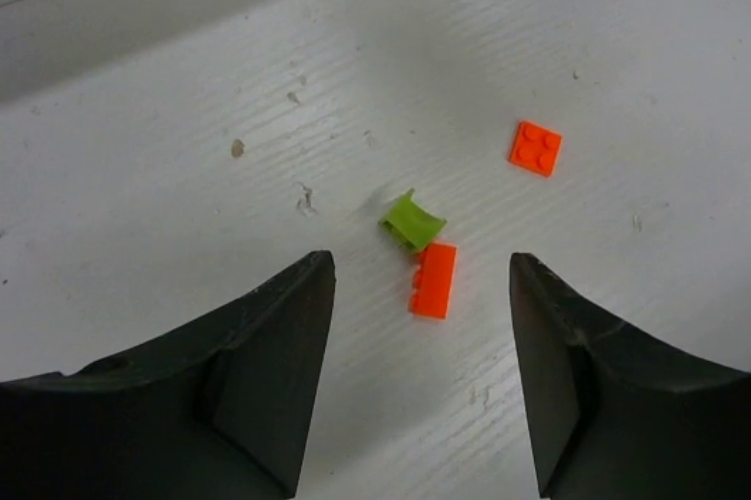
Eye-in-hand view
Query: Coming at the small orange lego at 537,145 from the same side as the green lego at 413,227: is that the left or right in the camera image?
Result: left
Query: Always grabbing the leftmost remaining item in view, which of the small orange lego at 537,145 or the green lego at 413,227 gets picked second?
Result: the small orange lego
